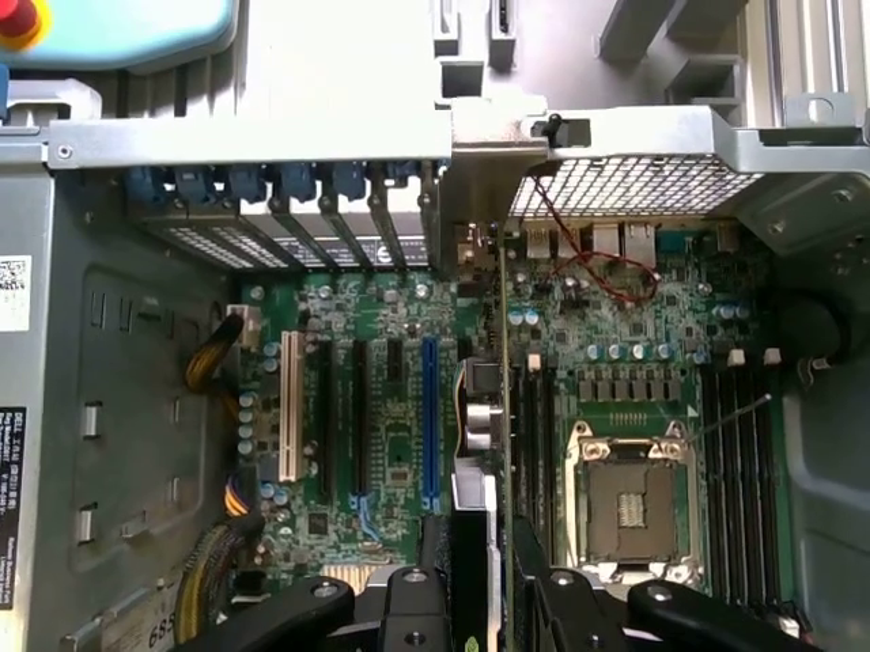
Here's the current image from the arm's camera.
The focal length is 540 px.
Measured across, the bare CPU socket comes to 49 millimeters.
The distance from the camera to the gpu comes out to 113 millimeters.
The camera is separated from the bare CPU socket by 308 millimeters.
